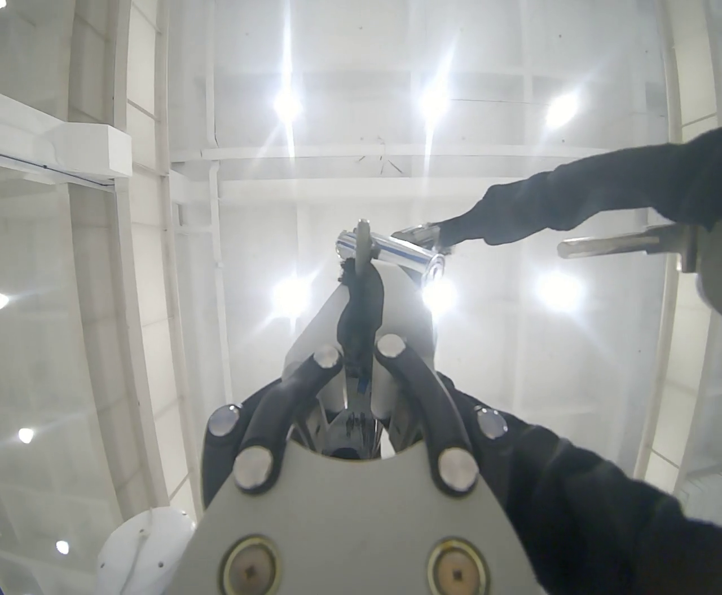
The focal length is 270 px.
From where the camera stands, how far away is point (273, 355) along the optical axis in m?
4.489

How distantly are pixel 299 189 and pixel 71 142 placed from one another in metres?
2.892

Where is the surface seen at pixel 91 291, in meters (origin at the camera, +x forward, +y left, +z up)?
(3.542, 3.750, -0.046)

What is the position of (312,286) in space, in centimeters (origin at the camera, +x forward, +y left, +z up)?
(432.6, 75.7, 2.2)

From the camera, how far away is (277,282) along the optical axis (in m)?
4.320

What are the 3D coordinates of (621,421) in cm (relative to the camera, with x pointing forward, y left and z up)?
(453.6, -472.6, -240.0)

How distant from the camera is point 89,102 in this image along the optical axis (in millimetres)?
3248

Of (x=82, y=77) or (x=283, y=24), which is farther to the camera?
(x=283, y=24)

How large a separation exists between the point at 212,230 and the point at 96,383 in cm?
275.2

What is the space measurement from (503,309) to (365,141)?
3467mm

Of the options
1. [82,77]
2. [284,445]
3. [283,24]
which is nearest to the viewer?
[284,445]

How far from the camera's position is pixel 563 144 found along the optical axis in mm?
4089

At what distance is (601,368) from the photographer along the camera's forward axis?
175.07 inches

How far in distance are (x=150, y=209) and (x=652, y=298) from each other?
802.6 cm

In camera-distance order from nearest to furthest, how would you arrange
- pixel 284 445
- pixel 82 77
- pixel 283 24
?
1. pixel 284 445
2. pixel 82 77
3. pixel 283 24

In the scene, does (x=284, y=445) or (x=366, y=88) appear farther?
(x=366, y=88)

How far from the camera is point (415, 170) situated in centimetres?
423.4

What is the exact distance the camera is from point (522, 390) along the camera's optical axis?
4584 millimetres

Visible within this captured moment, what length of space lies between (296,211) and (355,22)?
298.7 centimetres

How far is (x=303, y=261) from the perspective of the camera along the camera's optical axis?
14.051 feet

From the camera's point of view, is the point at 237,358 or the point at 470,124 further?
the point at 237,358

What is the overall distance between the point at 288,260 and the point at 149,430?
3.221m

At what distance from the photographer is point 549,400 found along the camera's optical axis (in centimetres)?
457.8
